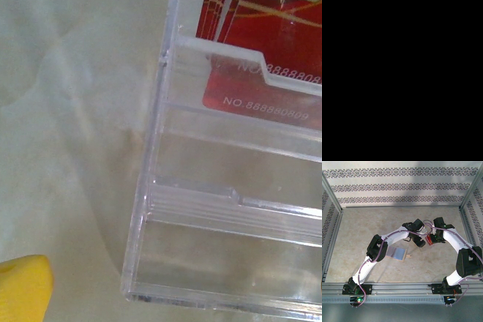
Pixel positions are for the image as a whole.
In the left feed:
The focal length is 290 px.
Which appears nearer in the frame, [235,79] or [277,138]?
[235,79]

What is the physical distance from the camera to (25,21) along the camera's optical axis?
4.84 inches

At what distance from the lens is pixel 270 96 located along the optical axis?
8.3 cm

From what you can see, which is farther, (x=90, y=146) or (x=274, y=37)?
(x=90, y=146)

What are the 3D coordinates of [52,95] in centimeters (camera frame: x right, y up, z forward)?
(-4.5, 2.7, 12.3)

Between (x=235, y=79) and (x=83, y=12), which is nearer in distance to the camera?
(x=235, y=79)

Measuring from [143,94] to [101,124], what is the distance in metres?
0.022

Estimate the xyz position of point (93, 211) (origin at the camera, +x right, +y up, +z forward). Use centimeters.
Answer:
(-2.8, -2.1, 12.2)

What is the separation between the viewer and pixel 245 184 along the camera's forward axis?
123mm

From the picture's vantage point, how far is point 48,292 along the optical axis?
9.7 centimetres

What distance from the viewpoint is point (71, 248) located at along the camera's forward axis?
4.81 inches

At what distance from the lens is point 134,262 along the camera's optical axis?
122mm

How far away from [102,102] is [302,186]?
0.094 metres

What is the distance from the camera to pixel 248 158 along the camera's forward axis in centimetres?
12.3

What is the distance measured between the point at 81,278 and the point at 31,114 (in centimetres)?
7.1

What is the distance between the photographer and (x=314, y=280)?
123 mm
